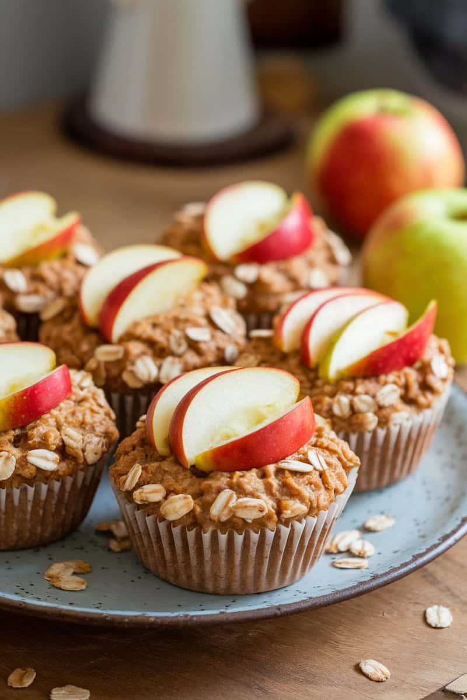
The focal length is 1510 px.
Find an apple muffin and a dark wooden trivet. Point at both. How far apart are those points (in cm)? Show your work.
Apple muffin: pixel (232, 480), depth ≈ 45.7 cm
Dark wooden trivet: pixel (178, 151), depth ≈ 85.4 cm
Difference across the image ≈ 15.5 cm
Depth difference = 85.4 - 45.7 = 39.7 cm
Straight-line distance = √(difference across the image² + depth difference²) = √(15.5² + 39.7²) = 42.6 cm
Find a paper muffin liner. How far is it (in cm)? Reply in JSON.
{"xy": [230, 549], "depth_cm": 46.2}
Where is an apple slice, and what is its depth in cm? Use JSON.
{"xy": [227, 407], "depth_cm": 46.7}
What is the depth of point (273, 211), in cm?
62.6
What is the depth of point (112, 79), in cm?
85.3
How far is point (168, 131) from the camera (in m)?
0.862
